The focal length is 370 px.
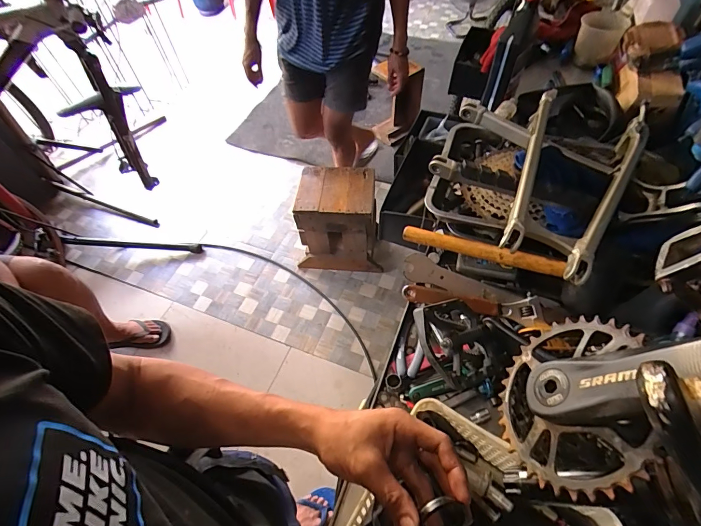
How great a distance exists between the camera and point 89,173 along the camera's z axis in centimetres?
219.1

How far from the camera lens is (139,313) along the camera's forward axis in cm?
163.3

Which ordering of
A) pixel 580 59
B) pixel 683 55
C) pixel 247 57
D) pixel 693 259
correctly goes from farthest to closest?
1. pixel 247 57
2. pixel 580 59
3. pixel 683 55
4. pixel 693 259

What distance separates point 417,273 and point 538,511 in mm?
353

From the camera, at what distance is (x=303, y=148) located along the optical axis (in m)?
2.14

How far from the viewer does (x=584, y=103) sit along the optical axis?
83.7cm

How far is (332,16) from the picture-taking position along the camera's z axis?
43.75 inches

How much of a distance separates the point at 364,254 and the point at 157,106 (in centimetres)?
183.9

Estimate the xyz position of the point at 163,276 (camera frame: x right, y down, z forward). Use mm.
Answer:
(-881, 63, 1732)

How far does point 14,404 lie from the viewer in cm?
20.0

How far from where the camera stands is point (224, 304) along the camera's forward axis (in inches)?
64.19

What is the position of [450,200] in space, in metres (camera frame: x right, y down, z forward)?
(0.188, -0.118, 0.690)

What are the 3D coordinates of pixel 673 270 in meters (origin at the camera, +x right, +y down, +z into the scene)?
(0.127, 0.003, 0.144)

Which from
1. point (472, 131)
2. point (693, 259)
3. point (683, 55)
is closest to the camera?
point (693, 259)

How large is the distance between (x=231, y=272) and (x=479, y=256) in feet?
4.42

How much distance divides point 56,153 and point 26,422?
104.89 inches

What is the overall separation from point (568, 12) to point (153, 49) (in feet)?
7.67

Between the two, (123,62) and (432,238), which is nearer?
(432,238)

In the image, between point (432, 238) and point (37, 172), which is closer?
point (432, 238)

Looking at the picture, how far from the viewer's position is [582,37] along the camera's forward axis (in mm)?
969

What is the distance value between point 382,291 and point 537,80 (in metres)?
0.96

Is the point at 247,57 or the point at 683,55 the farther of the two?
the point at 247,57

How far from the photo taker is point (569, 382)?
0.28 meters
